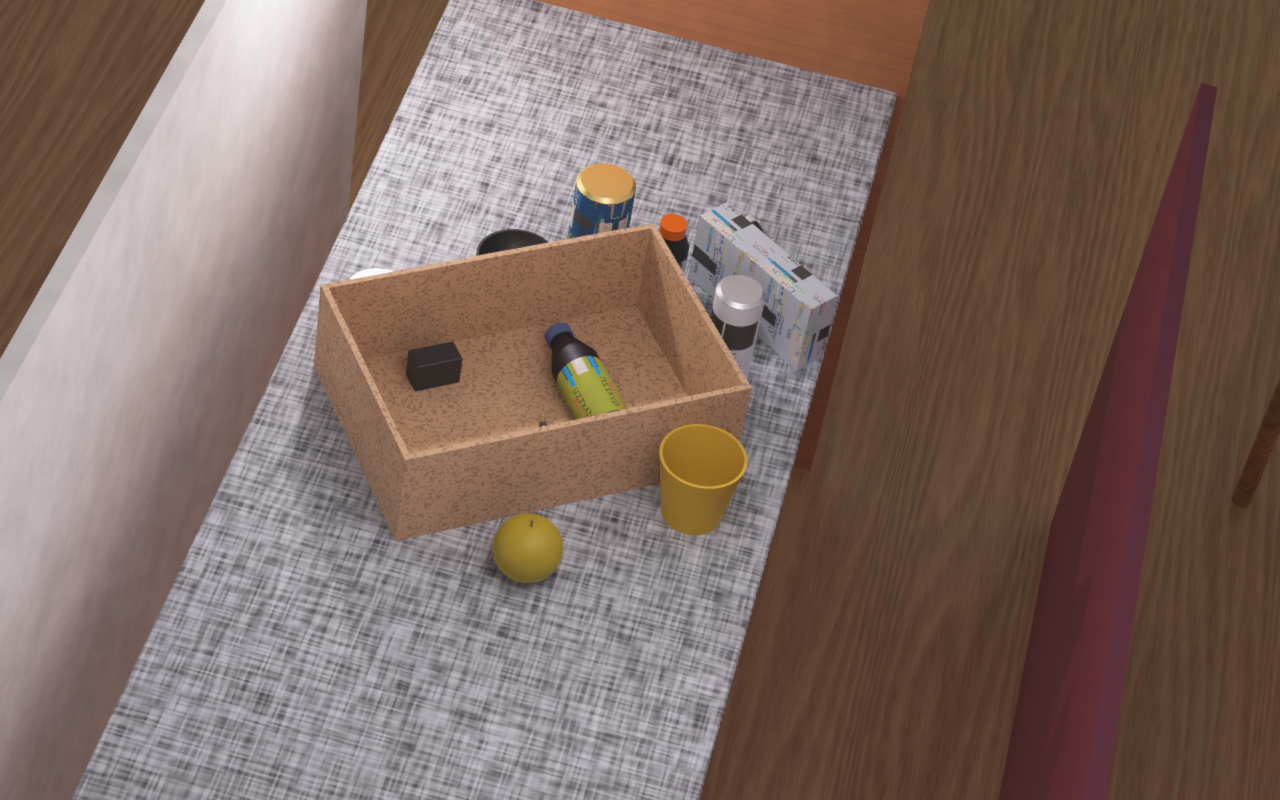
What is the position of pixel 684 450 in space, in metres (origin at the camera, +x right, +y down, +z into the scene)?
(0.046, 0.052, 3.162)

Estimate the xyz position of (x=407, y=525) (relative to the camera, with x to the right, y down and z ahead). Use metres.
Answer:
(-0.235, 0.127, 3.084)

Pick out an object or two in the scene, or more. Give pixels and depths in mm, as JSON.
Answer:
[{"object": "box", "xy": [780, 277], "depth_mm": 3313}, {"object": "block", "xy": [433, 366], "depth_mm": 3226}]

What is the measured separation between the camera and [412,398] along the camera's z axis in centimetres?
323.6

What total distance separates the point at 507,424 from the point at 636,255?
24.7 centimetres

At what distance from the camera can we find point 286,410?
320.3 cm

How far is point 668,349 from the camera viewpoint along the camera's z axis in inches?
130.74

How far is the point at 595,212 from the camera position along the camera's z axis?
333.4 centimetres

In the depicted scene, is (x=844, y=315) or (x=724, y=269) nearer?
(x=724, y=269)

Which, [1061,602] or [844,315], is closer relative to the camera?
[1061,602]

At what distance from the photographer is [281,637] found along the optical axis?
2987 mm

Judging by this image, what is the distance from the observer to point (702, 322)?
321.9 centimetres

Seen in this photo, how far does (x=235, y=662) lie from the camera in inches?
116.42

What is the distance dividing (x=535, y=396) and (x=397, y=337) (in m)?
0.16

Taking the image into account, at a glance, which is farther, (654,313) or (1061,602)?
(1061,602)

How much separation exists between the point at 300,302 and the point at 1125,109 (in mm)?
1557

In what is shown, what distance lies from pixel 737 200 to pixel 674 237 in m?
0.23

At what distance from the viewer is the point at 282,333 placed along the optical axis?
3.86 meters
